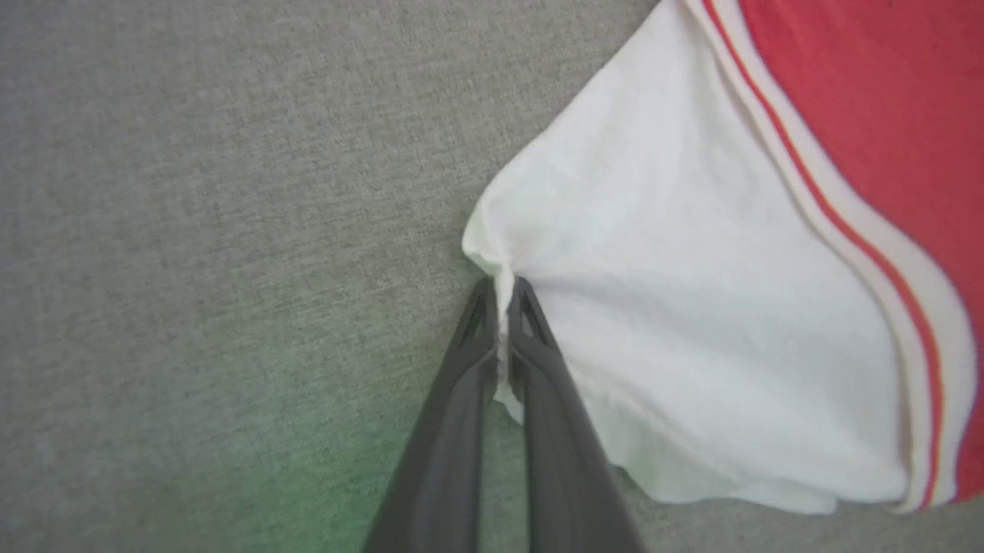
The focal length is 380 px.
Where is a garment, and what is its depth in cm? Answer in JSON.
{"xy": [753, 309], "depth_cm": 9.4}
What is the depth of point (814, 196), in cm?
10.1
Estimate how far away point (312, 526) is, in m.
0.08
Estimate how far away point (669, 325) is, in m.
0.09
